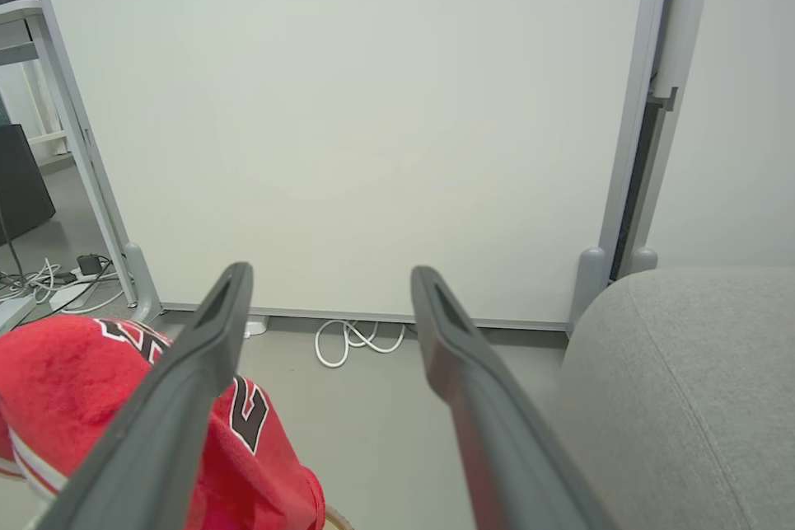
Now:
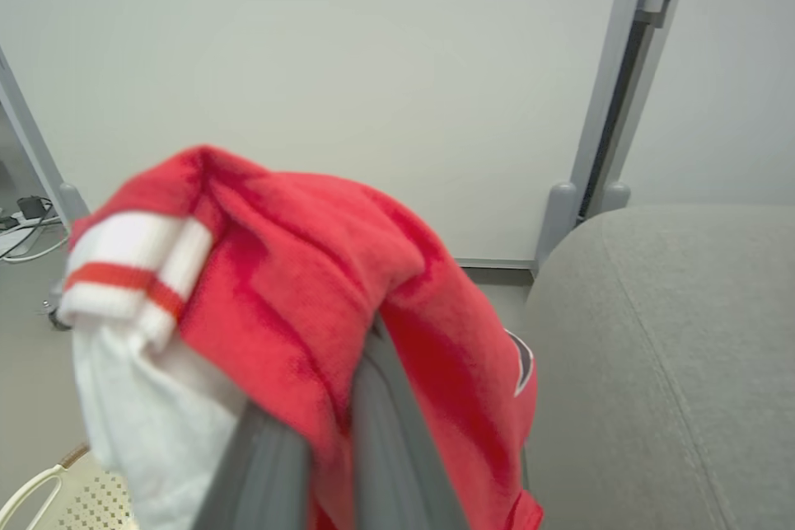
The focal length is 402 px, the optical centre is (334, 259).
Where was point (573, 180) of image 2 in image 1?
[602, 245]
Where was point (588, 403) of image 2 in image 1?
[627, 445]
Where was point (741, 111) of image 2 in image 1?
[756, 182]
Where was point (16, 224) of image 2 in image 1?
[74, 279]
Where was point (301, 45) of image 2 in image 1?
[349, 128]
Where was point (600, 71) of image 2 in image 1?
[618, 148]
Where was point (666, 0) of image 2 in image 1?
[674, 87]
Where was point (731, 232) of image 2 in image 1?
[749, 290]
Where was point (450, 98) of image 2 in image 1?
[482, 172]
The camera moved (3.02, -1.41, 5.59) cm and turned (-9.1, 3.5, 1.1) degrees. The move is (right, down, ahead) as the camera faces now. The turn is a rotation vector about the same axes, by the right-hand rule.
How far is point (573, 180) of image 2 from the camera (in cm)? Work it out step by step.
Match in image 1: (602, 245)
Lens distortion: small
Without the rotation = (602, 245) rotated by (9.1, -3.5, -1.1) degrees = (572, 177)
Disparity in y = 177 - 180 = -3 px, too small to triangulate
Estimated depth ~ 64.9 cm
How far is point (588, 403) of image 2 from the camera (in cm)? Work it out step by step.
Match in image 1: (627, 445)
Lens distortion: too large to triangulate
Estimated depth ~ 29.8 cm
